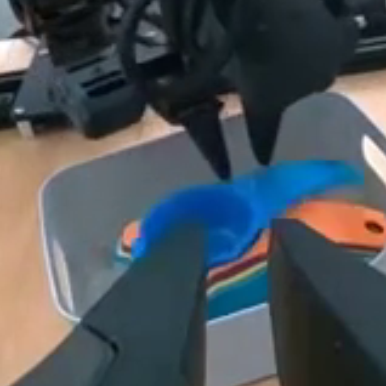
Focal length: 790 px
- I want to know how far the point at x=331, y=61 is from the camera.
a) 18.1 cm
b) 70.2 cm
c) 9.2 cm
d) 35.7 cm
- d)
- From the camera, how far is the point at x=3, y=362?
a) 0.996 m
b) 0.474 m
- b)
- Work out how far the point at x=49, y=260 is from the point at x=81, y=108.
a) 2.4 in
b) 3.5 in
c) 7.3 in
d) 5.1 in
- b)
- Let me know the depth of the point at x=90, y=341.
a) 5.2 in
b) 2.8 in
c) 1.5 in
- b)
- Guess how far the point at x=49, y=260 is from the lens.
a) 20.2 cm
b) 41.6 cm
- b)
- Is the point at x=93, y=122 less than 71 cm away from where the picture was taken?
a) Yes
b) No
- a)
